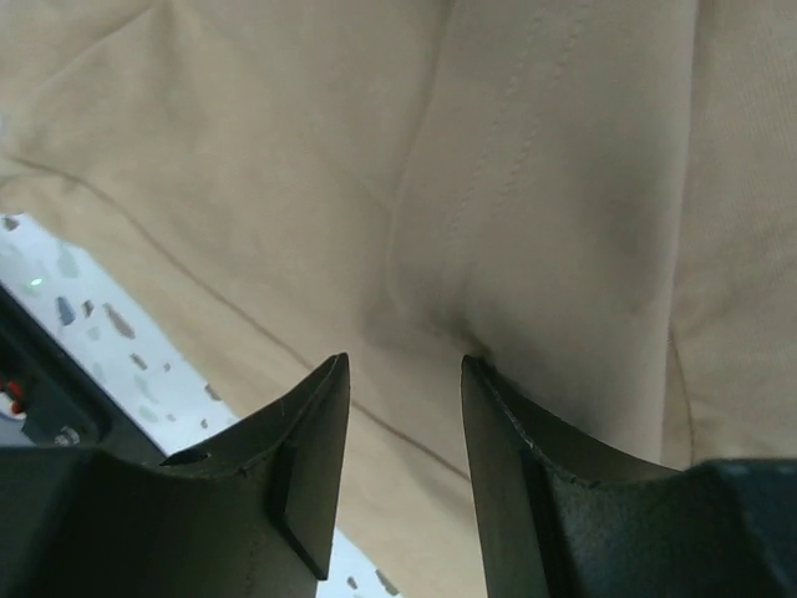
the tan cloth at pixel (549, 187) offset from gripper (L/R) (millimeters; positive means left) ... -33
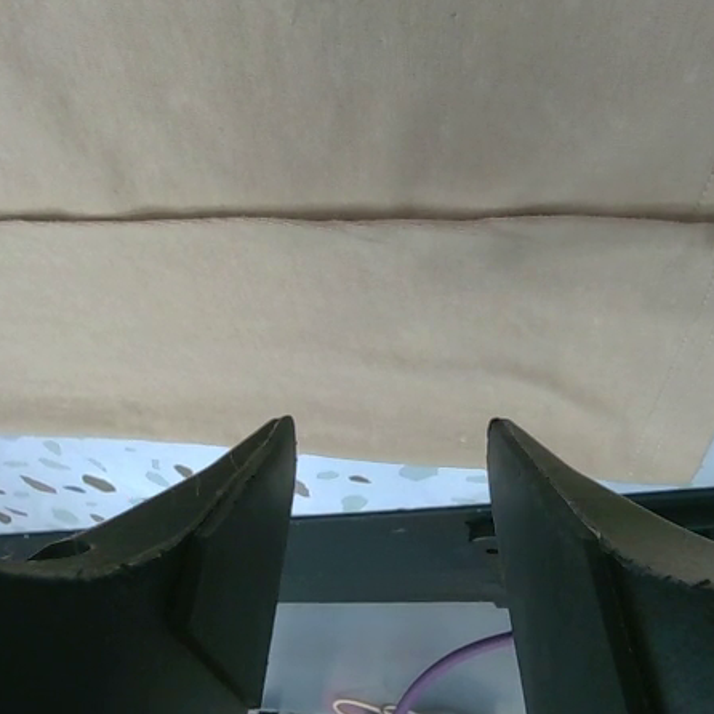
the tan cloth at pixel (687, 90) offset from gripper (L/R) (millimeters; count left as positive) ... -64
